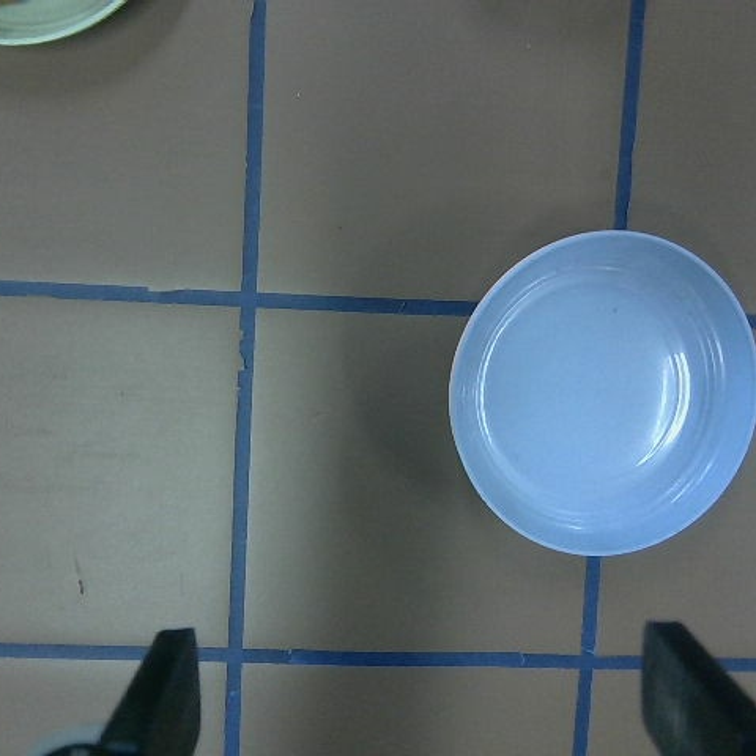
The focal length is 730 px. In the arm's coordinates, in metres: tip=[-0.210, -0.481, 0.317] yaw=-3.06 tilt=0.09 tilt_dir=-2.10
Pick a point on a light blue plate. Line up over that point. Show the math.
Light blue plate: at (604, 389)
Where the gripper would land: (355, 450)
Gap right in the picture ≈ 0.167 m
Gap up in the picture ≈ 0.037 m
Picture right, in the arm's axes = (cos(yaw), sin(yaw)) = (cos(-3.06), sin(-3.06)) = (-0.997, -0.082)
Picture up, in the arm's axes = (-sin(yaw), cos(yaw)) = (0.082, -0.997)
Move = gap right × picture right + gap up × picture up = 0.167 × (-0.997, -0.082) + 0.037 × (0.082, -0.997) = (-0.163, -0.051) m
Goal = tip + move = (-0.210, -0.481) + (-0.163, -0.051) = (-0.373, -0.532) m
Distance to move = √((-0.163)² + (-0.051)²) = 0.171 m
Lined up before moving (within 0.02 m)? 0.171 ≥ 0.02, so no
